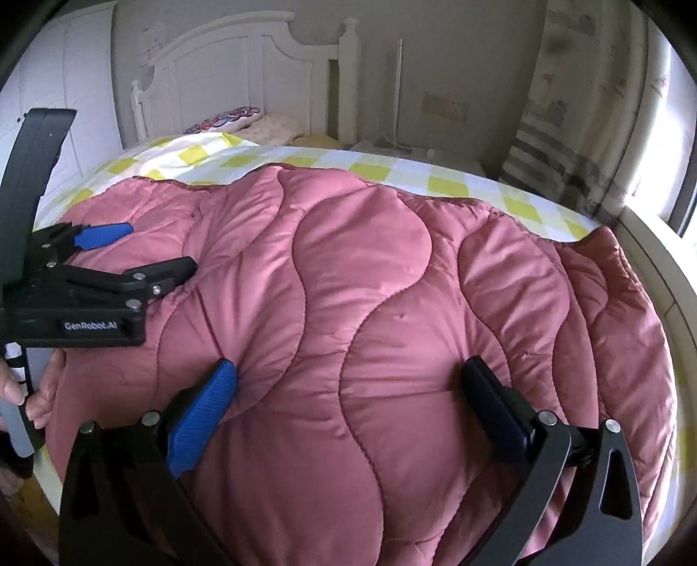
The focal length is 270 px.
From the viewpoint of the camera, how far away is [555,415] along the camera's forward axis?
0.065 metres

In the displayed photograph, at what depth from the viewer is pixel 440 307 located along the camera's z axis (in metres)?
0.130

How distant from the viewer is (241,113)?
89.1 centimetres

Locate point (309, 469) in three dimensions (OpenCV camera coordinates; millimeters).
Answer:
(-15, 66, 82)

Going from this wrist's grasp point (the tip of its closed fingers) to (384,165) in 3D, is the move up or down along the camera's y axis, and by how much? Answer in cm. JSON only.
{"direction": "up", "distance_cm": 22.5}

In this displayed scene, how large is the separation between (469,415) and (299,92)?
129.8 centimetres

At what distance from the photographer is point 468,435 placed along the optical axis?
9.2cm

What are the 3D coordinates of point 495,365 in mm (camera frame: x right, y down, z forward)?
(70, 38, 115)

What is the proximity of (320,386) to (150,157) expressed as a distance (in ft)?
1.903

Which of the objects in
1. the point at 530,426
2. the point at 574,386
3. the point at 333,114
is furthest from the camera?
the point at 333,114

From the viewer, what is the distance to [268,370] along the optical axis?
0.113 metres

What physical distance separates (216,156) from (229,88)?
965 millimetres

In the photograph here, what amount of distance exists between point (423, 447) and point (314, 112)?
1.280 meters

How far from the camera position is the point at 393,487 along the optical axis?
0.079 m

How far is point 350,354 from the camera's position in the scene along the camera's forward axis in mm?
114

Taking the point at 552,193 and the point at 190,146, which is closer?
the point at 190,146

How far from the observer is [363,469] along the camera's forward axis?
3.28 inches

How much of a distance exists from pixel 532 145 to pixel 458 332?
2.809ft

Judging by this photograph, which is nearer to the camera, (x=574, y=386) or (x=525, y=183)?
(x=574, y=386)

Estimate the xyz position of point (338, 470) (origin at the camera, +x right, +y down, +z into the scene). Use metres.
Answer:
(-0.005, 0.066, 0.082)

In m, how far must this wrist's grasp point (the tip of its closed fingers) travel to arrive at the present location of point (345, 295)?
0.033

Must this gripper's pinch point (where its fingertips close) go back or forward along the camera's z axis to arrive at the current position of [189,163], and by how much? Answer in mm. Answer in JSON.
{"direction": "forward", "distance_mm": 311}

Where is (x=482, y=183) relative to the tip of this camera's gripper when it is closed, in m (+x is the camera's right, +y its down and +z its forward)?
(0.208, -0.205, 0.247)

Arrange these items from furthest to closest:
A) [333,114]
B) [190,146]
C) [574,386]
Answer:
[333,114]
[190,146]
[574,386]

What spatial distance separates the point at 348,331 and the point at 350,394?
1.14 inches

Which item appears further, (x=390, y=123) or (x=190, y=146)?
(x=390, y=123)

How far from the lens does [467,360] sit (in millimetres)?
110
